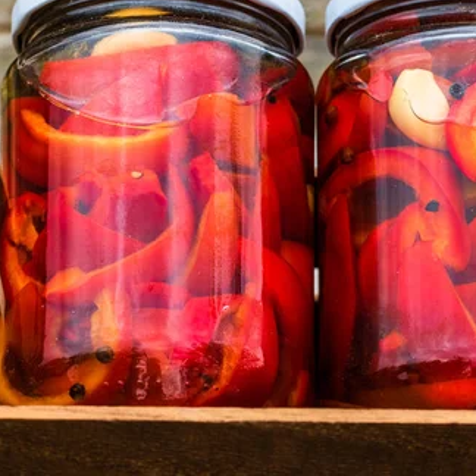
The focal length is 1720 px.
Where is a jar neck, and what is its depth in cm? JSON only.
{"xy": [469, 13], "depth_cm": 50.5}
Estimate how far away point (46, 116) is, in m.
0.493
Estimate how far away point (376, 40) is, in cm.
51.5
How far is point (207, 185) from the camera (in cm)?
48.1
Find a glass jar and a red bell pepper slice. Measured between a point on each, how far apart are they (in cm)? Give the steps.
Glass jar: at (157, 188), depth ≈ 47.5 cm
Red bell pepper slice: at (337, 300), depth ≈ 49.8 cm
Offset across the image ≈ 5.9 cm
Depth offset = 49.8 - 47.5 = 2.3 cm
Straight-line distance = sqrt(offset across the image^2 + depth offset^2) = sqrt(5.9^2 + 2.3^2) = 6.3 cm
